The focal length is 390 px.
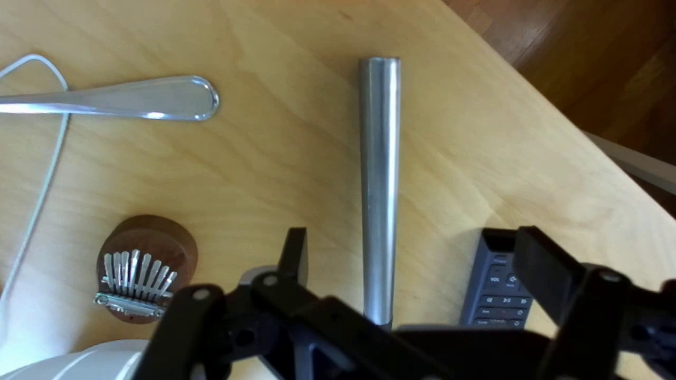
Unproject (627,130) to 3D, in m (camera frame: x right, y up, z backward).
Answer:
(0.819, 0.178, -1.107)

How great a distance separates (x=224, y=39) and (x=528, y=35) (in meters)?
0.99

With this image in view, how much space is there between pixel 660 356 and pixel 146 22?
24.8 cm

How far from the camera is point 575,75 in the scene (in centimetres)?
103.0

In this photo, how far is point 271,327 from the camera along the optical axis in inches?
4.52

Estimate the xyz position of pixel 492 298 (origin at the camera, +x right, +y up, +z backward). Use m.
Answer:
(0.104, -0.072, -0.265)

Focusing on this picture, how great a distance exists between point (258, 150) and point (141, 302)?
4.53 inches

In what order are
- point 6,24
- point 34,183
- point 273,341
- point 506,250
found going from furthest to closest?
point 506,250 > point 34,183 > point 6,24 > point 273,341

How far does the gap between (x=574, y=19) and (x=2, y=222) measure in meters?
1.17

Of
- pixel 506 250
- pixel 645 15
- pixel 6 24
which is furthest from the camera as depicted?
pixel 645 15

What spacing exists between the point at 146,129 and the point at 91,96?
1.18 inches

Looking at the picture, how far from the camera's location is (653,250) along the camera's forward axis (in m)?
0.29

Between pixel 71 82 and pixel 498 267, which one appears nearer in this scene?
pixel 71 82

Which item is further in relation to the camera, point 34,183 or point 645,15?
point 645,15

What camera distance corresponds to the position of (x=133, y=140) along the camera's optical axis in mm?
219

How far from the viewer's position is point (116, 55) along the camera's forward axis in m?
0.20

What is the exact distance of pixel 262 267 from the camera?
0.26m

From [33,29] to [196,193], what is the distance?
112mm

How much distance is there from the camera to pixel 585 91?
105.0cm

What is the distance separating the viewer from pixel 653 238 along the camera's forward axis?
0.942 feet

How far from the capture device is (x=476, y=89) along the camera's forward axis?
0.23m

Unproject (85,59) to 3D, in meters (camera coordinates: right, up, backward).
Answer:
(-0.132, 0.069, -0.200)

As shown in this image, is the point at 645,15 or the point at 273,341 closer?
the point at 273,341
